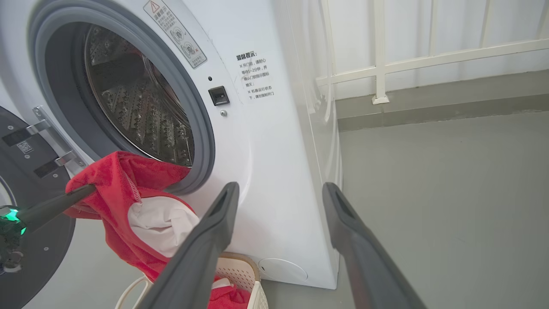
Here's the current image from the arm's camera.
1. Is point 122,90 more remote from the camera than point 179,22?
Yes.
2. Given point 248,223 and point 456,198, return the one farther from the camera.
point 456,198
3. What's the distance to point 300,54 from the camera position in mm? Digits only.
233
